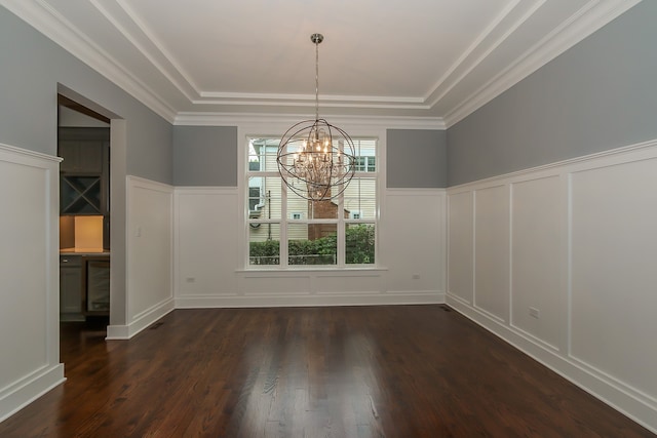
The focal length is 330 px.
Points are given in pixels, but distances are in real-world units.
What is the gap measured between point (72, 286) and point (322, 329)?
332cm

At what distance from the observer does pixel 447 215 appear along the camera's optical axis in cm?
538

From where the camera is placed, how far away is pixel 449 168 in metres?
5.37

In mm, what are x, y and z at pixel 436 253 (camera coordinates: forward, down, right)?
(5410, 567, 1760)

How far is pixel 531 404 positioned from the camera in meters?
2.46

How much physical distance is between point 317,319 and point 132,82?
369cm

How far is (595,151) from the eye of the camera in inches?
103

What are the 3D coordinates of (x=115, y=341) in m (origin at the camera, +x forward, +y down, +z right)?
(3.75, 1.38, -2.40)

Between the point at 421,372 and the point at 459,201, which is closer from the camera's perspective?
the point at 421,372

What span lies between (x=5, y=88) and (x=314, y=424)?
3134 mm

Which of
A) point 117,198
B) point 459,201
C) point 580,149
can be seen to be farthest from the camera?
point 459,201

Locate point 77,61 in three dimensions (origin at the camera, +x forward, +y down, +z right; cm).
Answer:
(303, -144, -229)

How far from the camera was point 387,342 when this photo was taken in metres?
3.70

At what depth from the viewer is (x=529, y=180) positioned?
3404mm

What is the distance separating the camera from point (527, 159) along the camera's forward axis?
344 centimetres

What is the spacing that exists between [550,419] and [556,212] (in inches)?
67.2

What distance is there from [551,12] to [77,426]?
459 centimetres

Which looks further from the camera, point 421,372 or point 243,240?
point 243,240

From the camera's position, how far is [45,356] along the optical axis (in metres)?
2.66

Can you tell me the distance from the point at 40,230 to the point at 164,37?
6.68 feet

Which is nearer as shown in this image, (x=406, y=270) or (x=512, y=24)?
(x=512, y=24)

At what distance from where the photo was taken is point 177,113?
501 cm

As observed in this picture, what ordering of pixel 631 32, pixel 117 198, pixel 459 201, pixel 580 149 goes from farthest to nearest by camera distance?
pixel 459 201
pixel 117 198
pixel 580 149
pixel 631 32
